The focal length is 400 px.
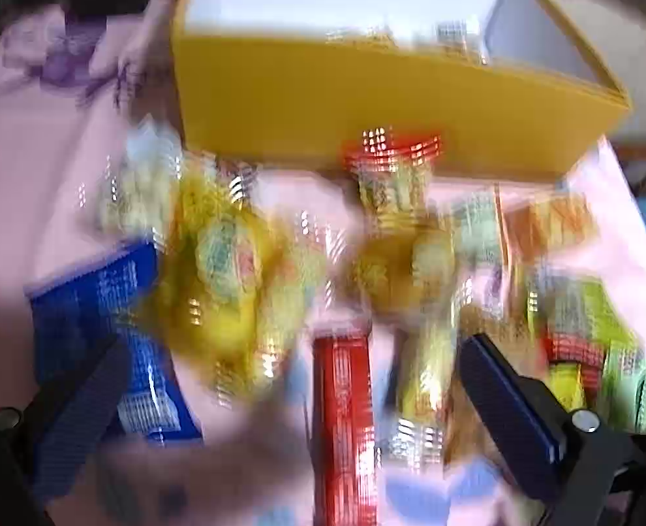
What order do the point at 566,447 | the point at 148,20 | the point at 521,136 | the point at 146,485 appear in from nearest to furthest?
the point at 566,447, the point at 146,485, the point at 521,136, the point at 148,20

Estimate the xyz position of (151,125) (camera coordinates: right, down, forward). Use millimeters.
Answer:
(-112, -88, 234)

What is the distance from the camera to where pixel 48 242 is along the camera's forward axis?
226mm

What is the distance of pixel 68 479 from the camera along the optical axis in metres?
0.065

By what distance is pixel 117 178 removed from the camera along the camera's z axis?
0.216m

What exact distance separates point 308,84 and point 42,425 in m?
0.197

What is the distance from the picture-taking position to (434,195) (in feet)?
0.965

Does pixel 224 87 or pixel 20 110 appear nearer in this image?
pixel 224 87

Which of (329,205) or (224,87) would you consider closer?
(224,87)

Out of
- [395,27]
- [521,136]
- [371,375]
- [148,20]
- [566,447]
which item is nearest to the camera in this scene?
[566,447]

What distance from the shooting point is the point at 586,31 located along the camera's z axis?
46.4 centimetres

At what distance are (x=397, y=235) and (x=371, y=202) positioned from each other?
0.041 m

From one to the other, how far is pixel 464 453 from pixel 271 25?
40.9 cm

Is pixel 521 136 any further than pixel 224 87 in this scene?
Yes

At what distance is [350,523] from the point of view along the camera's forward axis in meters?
0.183

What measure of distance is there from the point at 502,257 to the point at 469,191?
62 millimetres

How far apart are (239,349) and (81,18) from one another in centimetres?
41.3

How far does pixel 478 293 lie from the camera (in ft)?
0.874

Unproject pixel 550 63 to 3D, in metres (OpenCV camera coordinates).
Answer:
(0.221, -0.181, 0.303)

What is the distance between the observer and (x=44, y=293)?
0.190 metres

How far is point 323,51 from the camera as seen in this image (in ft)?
0.598

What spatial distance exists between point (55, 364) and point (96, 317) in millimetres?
36

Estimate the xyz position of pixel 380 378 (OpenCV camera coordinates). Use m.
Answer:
(0.035, 0.069, 0.231)
